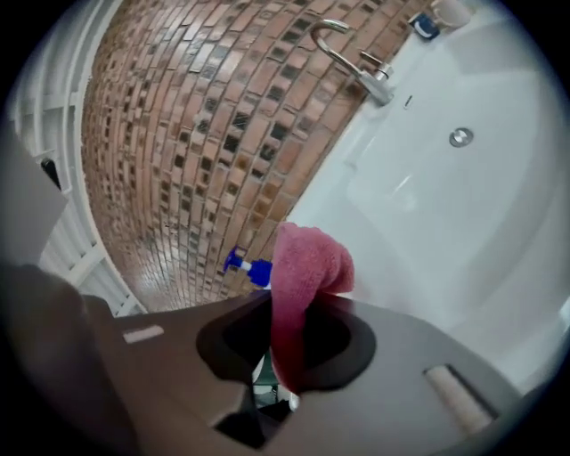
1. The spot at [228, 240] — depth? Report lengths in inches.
Roughly 23.3 in.
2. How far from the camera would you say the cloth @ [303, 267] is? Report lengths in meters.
Roughly 0.079 m.
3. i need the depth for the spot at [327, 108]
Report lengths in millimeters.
Roughly 313 mm.
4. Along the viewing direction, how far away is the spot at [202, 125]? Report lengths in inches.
Roughly 13.3 in.
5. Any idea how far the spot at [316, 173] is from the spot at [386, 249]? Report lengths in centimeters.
Roughly 31.7 cm.
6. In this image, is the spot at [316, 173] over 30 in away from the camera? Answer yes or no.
No.
